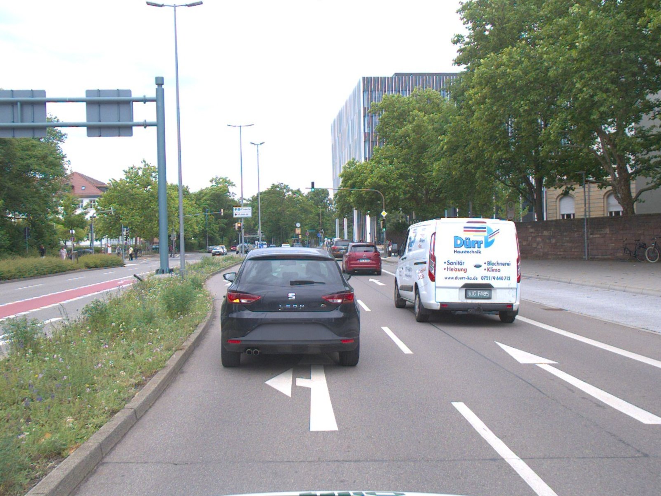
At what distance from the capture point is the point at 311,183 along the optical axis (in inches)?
2348

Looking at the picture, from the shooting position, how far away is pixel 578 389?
7.10 meters

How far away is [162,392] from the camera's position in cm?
679

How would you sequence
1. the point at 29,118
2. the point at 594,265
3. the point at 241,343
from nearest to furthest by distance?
the point at 241,343 → the point at 29,118 → the point at 594,265

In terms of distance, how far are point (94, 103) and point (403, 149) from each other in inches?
1819

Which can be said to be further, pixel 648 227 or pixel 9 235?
pixel 9 235

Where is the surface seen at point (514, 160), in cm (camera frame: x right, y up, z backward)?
(1058, 481, -3859)

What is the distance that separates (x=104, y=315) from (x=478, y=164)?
3646 centimetres

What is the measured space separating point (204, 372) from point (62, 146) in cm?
6337

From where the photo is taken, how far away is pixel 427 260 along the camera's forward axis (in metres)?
12.8

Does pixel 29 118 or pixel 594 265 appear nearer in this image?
pixel 29 118

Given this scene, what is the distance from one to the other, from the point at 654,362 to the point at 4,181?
49.5m

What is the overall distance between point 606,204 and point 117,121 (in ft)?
155

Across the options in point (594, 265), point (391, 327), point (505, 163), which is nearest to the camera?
point (391, 327)

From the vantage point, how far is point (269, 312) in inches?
288

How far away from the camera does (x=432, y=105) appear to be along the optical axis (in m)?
66.5

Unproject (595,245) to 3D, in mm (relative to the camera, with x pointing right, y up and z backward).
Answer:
(14165, 145, -35982)

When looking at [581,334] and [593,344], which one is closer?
[593,344]

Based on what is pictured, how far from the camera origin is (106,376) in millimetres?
7124

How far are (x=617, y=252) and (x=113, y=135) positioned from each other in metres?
24.1

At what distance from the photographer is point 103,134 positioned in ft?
85.4

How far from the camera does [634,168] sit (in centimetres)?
3690

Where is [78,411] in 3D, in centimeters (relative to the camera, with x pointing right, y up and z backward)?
(-202, -124, -532)
